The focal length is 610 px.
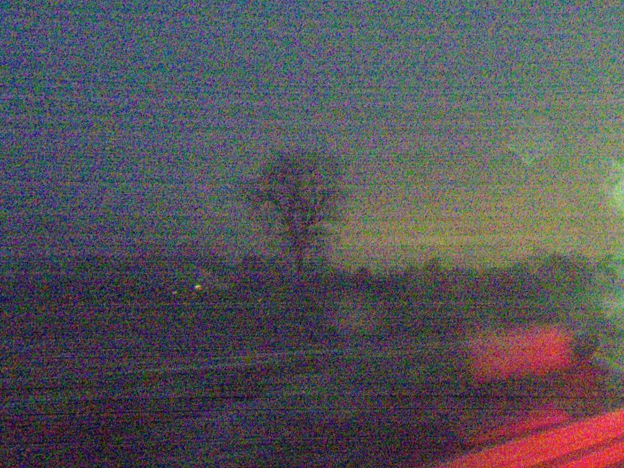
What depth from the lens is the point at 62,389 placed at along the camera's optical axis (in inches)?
316

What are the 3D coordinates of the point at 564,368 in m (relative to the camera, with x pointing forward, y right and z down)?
(8.84, 3.86, 1.96)

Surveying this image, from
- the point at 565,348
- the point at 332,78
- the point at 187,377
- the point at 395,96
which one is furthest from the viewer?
the point at 565,348

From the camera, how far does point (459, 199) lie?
2.37m

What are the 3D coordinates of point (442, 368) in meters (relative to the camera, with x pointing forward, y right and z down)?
(9.09, 2.00, 1.96)

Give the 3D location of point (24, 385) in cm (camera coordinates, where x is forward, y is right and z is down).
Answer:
(808, -346, 180)

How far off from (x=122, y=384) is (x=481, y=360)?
520cm

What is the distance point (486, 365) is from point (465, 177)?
7.61 meters

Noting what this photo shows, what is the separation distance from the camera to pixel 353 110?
6.70 feet

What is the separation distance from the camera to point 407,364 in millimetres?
9222

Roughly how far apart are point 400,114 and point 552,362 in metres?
8.16

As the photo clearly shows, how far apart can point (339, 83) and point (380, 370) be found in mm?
7568

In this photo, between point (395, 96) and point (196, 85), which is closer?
point (196, 85)

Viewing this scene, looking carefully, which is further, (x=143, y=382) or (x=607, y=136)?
(x=143, y=382)

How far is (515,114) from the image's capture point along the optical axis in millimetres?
2439

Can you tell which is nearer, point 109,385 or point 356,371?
point 109,385

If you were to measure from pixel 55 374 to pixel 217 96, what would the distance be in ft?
29.8

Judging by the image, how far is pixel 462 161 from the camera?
2.27 meters

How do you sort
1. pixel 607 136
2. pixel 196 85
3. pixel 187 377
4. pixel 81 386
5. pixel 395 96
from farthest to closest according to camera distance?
1. pixel 187 377
2. pixel 81 386
3. pixel 607 136
4. pixel 395 96
5. pixel 196 85

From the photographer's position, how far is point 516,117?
8.01ft

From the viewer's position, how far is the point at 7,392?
775 cm

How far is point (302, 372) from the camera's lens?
28.9 feet

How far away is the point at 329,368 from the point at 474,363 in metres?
2.18
